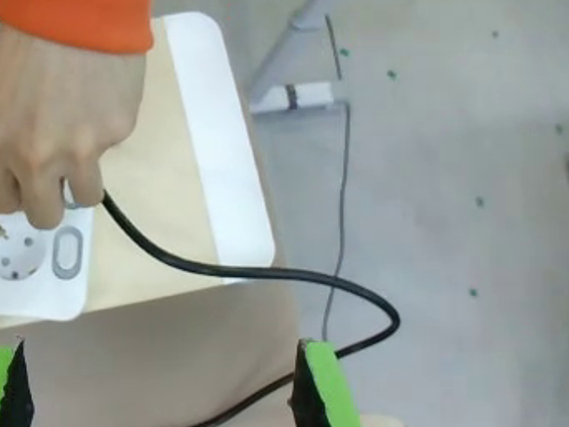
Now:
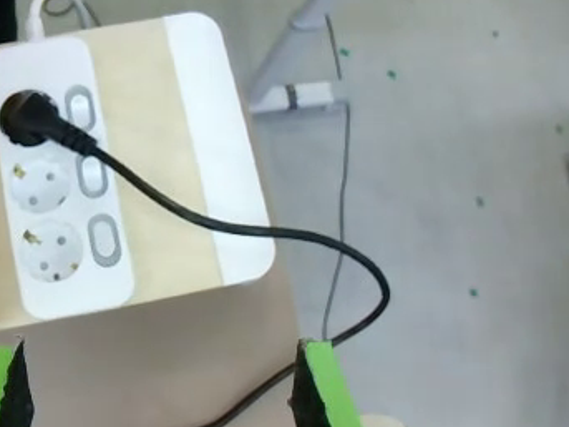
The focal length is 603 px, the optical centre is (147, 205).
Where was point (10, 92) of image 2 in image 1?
moved
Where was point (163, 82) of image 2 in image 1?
[162, 81]
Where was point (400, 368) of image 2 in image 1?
[400, 368]
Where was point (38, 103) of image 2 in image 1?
moved
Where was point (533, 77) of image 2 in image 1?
[533, 77]
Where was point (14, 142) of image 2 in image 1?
moved
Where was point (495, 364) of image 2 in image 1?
[494, 364]
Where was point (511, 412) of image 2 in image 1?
[511, 412]
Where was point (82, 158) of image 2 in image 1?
moved
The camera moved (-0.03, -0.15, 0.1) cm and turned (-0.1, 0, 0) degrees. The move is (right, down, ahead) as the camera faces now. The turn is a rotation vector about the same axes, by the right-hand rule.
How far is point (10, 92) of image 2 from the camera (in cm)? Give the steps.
In image 1: it moved, so can't triangulate
Depth by eye ≈ 38.0 cm
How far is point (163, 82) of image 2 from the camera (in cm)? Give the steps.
In image 1: (162, 81)
Lens distortion: small
Without the rotation = (162, 81) rotated by (0.1, 0, 0) degrees = (162, 80)
Shift in y = 80 − 82 = -2 px, too small to triangulate
Depth by eye ≈ 42.4 cm
